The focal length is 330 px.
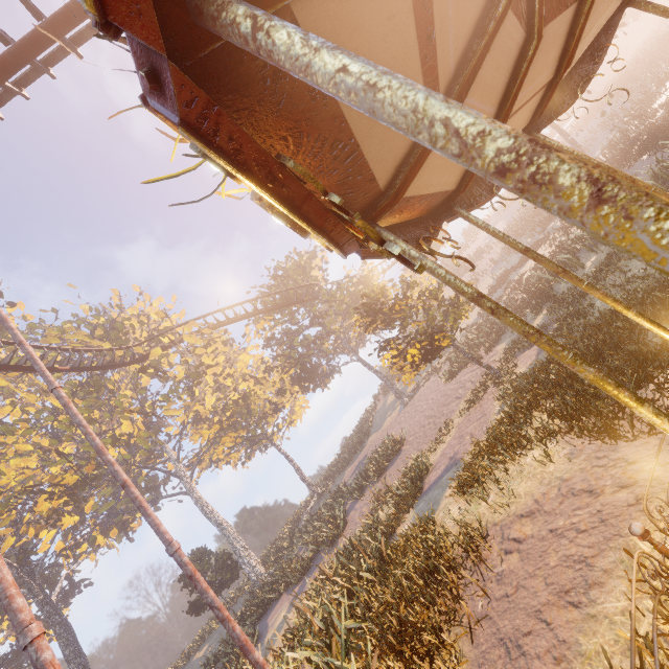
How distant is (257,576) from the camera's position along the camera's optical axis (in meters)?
27.6

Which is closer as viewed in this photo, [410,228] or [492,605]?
[410,228]

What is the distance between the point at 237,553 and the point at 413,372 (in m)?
24.0

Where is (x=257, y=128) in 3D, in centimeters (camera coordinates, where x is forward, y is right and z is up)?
(153, -35, 94)

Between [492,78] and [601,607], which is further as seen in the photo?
[601,607]

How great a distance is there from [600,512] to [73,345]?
119 ft

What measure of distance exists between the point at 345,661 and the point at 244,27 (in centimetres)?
940

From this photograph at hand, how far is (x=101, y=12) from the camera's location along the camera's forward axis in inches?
32.2

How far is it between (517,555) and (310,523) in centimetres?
2618

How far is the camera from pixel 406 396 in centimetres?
3228

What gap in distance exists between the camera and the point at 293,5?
1.17 meters

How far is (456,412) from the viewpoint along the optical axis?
1823cm

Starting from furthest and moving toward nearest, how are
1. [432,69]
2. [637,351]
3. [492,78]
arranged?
[637,351] → [492,78] → [432,69]

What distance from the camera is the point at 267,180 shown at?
55.9 inches

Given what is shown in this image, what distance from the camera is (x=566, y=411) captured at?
7375 millimetres

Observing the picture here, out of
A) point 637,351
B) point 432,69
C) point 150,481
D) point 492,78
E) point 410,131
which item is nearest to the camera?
point 410,131

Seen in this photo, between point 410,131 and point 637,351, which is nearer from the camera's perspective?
point 410,131

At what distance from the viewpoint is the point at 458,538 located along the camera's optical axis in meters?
6.64

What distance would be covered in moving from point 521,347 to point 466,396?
3.51 meters

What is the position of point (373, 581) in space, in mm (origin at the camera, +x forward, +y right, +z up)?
(8367, 981, -6184)

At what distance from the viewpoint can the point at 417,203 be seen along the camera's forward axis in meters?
3.39

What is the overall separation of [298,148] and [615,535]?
18.8 feet

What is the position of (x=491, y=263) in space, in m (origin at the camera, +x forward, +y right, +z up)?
(38.72, 18.21, 8.17)
